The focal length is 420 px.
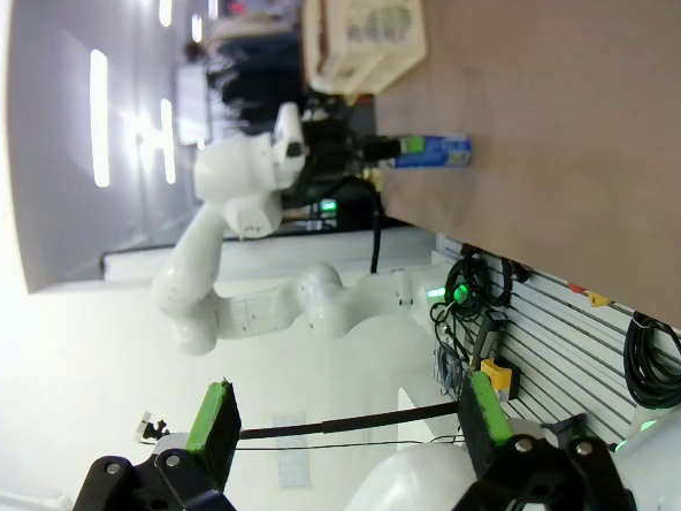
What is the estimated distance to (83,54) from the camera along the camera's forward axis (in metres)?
2.087

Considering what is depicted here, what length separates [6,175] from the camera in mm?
1656

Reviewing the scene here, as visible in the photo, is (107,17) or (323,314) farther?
(107,17)

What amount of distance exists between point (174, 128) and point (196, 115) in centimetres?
18.9

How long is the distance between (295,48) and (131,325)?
4.775ft

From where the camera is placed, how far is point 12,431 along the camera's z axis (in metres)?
1.908

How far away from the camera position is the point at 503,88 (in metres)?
0.510

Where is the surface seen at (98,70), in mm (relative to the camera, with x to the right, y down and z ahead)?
(-1565, -1197, 2221)

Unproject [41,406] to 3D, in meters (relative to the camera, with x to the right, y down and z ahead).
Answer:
(-1.725, 0.874, 1.884)

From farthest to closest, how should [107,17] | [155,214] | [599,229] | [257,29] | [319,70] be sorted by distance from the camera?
[155,214], [107,17], [257,29], [319,70], [599,229]

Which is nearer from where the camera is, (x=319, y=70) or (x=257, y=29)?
(x=319, y=70)

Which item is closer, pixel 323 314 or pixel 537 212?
pixel 537 212

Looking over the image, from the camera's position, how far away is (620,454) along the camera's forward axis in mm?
331

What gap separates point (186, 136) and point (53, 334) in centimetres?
171.7

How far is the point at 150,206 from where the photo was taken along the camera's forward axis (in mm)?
2920

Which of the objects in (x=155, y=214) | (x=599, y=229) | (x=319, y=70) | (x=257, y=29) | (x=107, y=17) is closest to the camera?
(x=599, y=229)

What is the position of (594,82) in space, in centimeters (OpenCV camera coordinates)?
(25.3, -17.3, 34.1)

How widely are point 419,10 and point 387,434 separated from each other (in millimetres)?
1836

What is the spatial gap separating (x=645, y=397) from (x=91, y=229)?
8.985 feet

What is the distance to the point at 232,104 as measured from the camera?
5.500 feet

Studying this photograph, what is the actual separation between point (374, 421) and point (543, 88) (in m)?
0.577

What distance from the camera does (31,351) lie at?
1826 millimetres

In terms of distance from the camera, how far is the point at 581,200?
1.283ft
